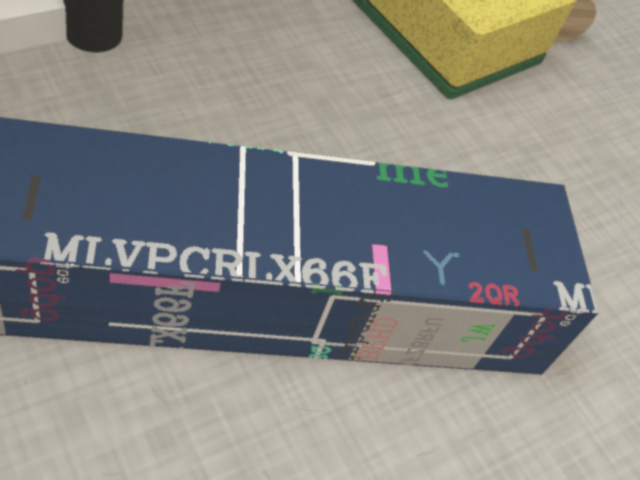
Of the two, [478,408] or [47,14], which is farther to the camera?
[47,14]

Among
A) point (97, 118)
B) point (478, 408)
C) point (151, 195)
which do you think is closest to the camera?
point (151, 195)

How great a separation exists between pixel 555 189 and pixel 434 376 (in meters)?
0.068

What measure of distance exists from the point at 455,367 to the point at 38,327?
12.1 cm

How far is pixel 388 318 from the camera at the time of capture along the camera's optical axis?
8.94 inches

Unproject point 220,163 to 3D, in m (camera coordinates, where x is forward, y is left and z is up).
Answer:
(0.230, 0.028, 0.021)

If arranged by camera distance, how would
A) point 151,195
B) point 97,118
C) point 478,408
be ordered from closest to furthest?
point 151,195
point 478,408
point 97,118

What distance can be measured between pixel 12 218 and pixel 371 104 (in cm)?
15.2

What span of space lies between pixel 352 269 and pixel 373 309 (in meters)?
0.013

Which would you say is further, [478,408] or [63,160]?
[478,408]

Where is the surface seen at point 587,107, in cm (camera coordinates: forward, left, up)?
(34.1, -11.0, 5.4)

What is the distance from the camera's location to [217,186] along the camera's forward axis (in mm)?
225

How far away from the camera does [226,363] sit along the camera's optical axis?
0.781ft

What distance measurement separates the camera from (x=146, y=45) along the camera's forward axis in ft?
1.010

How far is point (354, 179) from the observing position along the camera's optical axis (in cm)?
23.7

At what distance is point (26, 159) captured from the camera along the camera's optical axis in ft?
0.712

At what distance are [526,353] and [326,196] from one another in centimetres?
7.6

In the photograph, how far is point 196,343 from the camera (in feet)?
0.770

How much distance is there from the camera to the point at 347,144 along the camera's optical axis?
0.300 m

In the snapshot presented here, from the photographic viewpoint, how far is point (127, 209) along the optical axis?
21.5 cm

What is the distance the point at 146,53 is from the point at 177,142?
0.088m

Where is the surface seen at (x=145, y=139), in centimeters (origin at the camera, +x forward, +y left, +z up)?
(23.0, 4.8, 2.8)

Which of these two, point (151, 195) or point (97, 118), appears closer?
point (151, 195)
